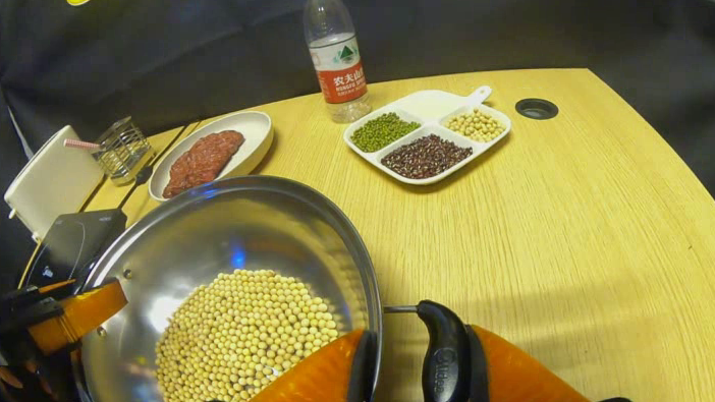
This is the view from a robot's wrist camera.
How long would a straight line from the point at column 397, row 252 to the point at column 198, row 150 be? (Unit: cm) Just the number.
35.3
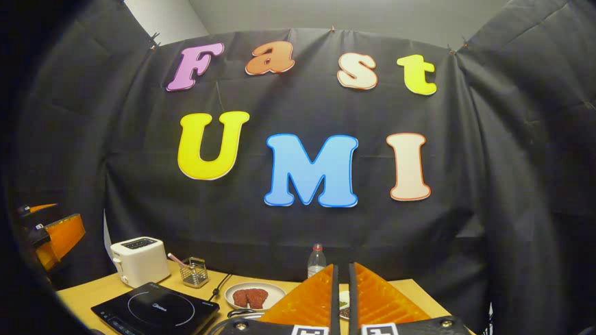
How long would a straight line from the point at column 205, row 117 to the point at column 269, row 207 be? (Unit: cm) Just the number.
52.0
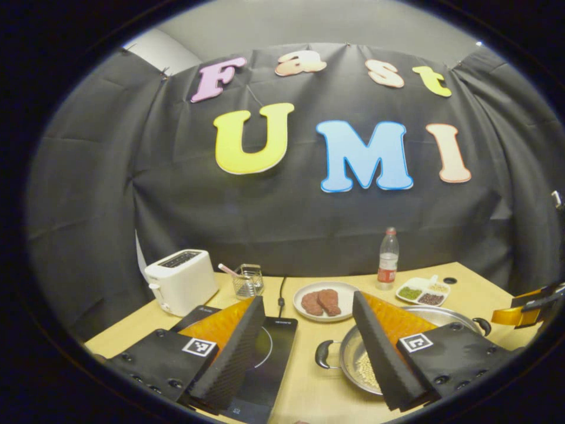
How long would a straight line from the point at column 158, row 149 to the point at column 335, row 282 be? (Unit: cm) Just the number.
107.5
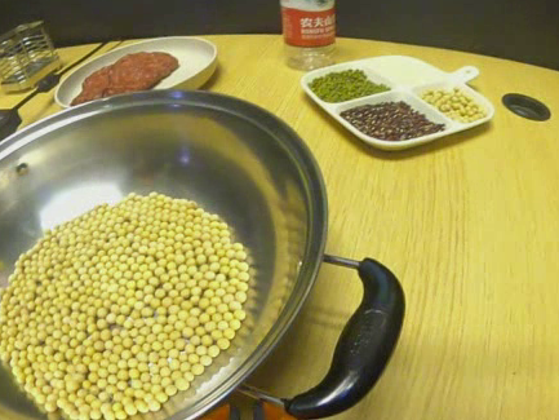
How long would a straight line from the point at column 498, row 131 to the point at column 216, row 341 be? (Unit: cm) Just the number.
32.2
